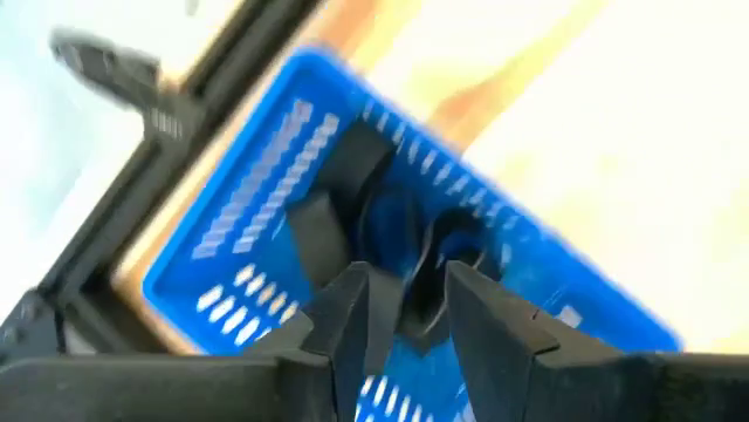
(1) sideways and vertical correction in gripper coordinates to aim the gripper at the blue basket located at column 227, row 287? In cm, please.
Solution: Left: 7.6 cm, then down: 3.2 cm
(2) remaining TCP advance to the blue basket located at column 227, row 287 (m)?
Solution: 0.049 m
